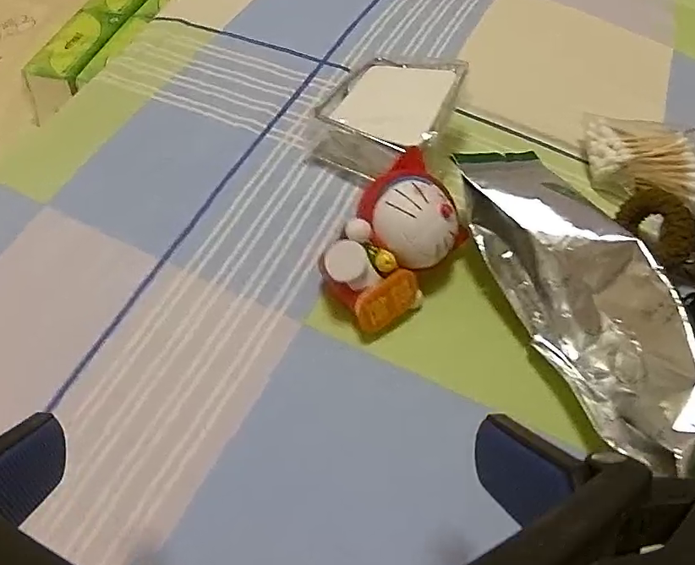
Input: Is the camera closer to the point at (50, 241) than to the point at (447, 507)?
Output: No.
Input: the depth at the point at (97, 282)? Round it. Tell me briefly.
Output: I'd estimate 0.28 metres.
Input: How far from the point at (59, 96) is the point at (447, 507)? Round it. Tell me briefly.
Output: Around 0.63 metres, point to point.
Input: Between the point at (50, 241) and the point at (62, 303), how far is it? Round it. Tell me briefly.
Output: About 0.04 metres.
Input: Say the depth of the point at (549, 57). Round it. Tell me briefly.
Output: Somewhere near 0.41 metres.
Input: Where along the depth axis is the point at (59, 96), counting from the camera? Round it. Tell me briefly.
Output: 0.65 metres, roughly.
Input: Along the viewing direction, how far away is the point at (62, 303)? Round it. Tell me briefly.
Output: Its depth is about 0.27 metres.
